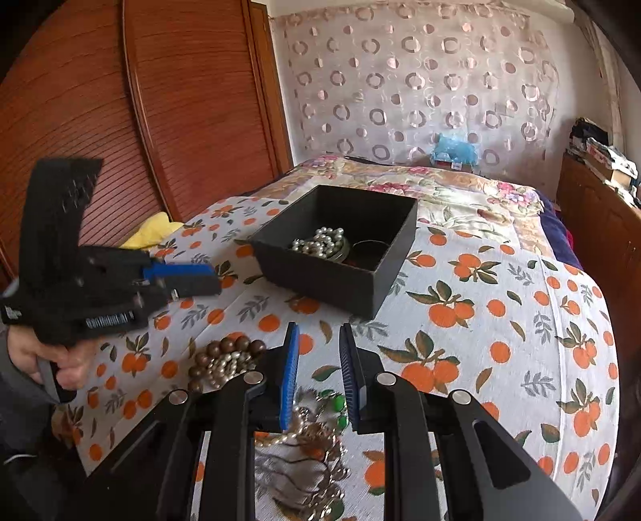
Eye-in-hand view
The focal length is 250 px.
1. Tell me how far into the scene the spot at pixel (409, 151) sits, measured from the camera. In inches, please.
70.1 inches.
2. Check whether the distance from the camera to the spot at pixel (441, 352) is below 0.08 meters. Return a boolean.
False
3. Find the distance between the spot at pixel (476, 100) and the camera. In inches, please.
48.7 inches.
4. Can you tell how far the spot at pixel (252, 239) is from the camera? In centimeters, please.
23.1 centimeters.
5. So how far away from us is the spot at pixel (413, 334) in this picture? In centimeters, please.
19.0 centimeters.
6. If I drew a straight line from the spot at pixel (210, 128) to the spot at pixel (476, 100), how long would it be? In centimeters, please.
181.7 centimeters.
